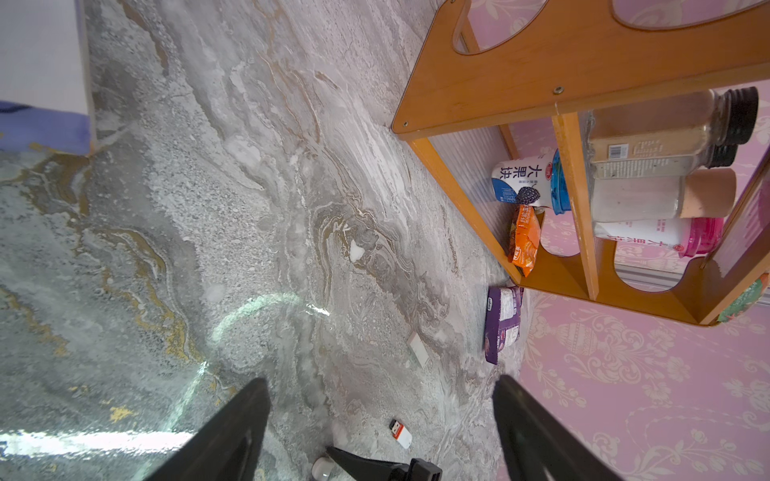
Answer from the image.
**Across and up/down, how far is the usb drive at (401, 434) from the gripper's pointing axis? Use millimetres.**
It's 25 millimetres to the right and 282 millimetres down in the gripper's frame.

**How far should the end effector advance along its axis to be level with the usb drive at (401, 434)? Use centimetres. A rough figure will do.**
Approx. 14 centimetres.

